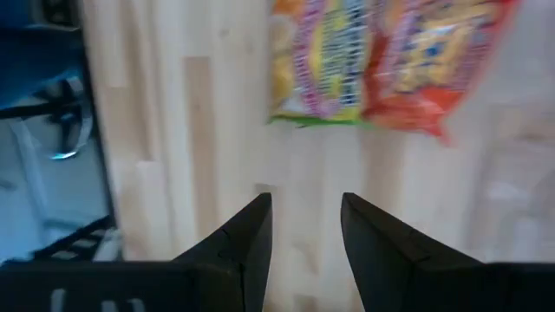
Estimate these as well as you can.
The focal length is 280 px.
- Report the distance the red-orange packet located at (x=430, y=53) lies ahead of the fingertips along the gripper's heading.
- Roughly 0.150 m ahead of the tips.
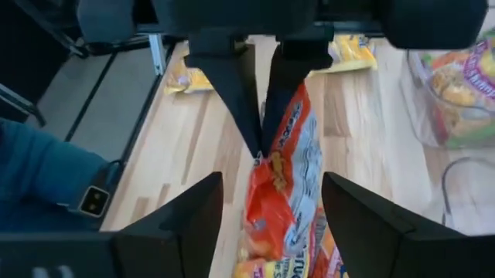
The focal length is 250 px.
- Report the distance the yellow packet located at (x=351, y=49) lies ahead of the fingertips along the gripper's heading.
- Roughly 0.335 m ahead of the tips.
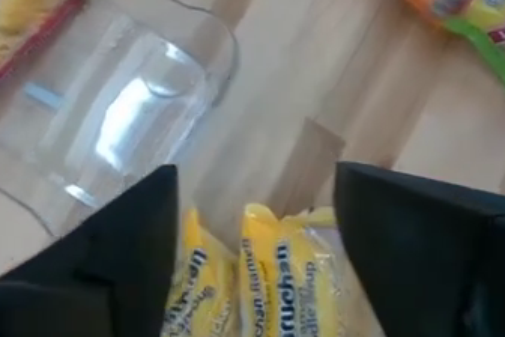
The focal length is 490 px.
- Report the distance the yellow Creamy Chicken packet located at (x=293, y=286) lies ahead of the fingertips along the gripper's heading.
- Roughly 0.165 m ahead of the tips.
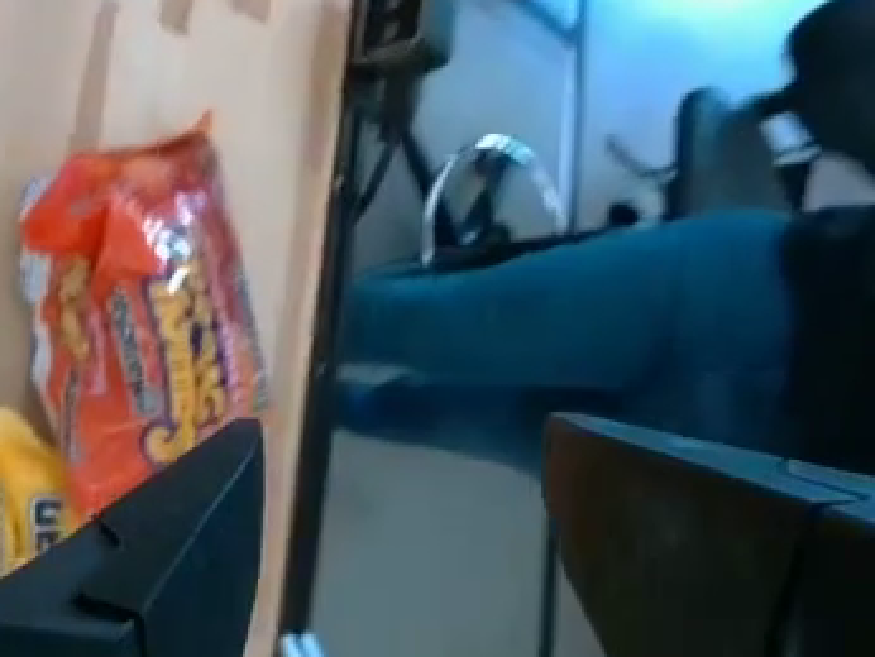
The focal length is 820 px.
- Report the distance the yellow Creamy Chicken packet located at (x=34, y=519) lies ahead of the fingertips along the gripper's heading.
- Roughly 0.135 m ahead of the tips.
